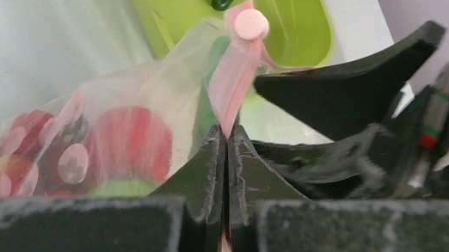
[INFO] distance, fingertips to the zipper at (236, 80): 0.021 m
